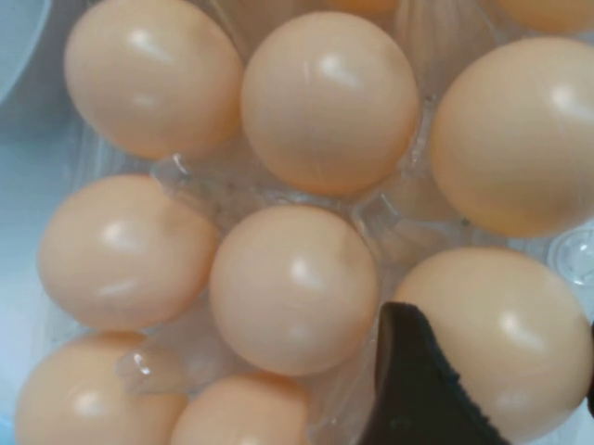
Query: The egg at (126, 254) less wide than 4 inches?
Result: Yes
Query: So how far away from us is the egg at (126, 254) in this picture? In inches, please. Digits only.
Result: 6
